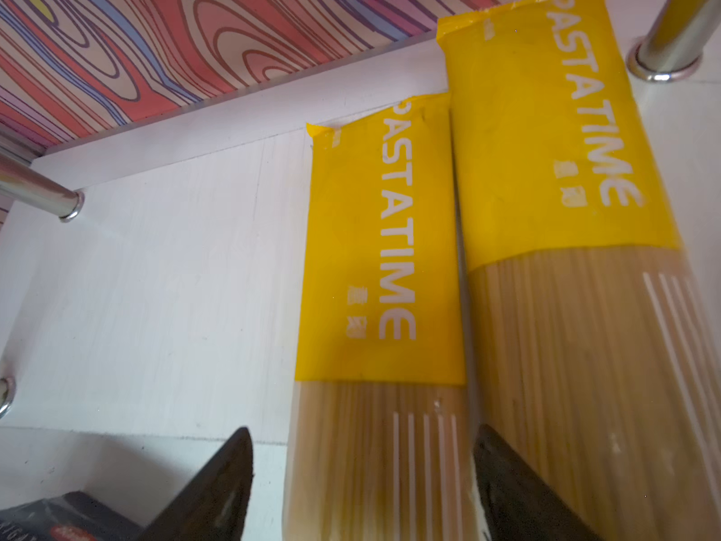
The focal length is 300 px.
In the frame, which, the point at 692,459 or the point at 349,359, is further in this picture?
the point at 349,359

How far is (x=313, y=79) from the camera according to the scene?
0.37 m

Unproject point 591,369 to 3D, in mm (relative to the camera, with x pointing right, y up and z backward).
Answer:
(78, -31, -103)

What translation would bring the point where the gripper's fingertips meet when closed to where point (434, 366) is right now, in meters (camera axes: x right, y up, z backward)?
(0.033, 0.013, -0.032)

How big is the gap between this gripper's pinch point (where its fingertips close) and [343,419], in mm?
35

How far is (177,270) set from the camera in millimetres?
219

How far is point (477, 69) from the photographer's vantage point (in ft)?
0.55

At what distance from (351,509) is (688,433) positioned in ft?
0.36

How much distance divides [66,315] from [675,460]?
1.186ft

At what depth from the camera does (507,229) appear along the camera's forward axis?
13.1 cm

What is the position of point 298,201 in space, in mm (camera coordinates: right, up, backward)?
(-43, 44, -205)

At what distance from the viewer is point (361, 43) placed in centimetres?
35.2

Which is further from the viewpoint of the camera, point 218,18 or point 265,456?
point 218,18

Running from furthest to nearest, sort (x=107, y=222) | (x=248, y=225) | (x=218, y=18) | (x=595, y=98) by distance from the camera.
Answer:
(x=218, y=18) > (x=107, y=222) > (x=248, y=225) > (x=595, y=98)

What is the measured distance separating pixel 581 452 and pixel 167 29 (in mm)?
501

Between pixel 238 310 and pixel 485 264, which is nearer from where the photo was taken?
pixel 485 264

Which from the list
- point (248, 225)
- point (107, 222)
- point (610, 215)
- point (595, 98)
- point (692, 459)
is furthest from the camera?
point (107, 222)

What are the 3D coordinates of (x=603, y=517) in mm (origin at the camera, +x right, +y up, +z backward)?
(72, -69, -91)

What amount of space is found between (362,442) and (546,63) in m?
0.19

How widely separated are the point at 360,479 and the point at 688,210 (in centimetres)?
17.7

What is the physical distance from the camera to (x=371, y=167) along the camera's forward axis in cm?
16.4

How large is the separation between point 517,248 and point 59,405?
0.31 meters

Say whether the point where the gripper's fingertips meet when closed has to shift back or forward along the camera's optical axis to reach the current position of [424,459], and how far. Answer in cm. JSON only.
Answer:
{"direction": "forward", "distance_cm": 2.2}

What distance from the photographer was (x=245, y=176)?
22.7 centimetres

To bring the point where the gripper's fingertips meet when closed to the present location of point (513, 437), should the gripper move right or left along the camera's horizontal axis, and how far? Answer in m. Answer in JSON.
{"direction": "right", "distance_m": 0.058}

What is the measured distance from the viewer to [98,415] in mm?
198

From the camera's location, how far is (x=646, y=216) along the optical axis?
0.12 meters
